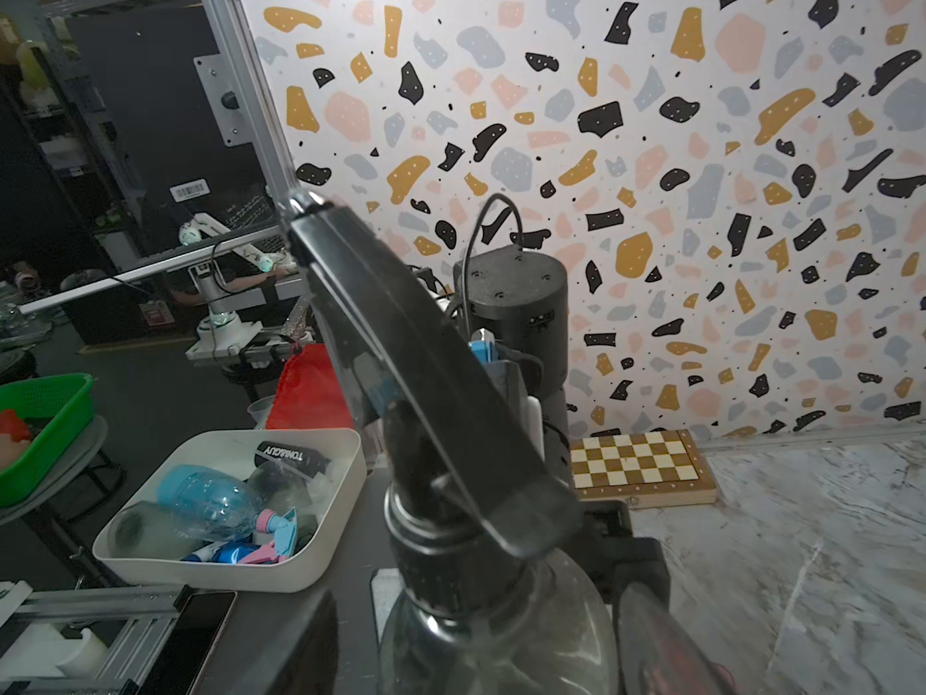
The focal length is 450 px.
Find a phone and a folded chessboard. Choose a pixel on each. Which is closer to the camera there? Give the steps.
Phone: pixel (175, 657), depth: about 57.3 cm
Folded chessboard: pixel (637, 467), depth: about 69.1 cm
Depths: 57.3 < 69.1
Closer to the camera: phone
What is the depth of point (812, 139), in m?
0.58
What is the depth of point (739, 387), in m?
0.77
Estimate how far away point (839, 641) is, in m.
0.49
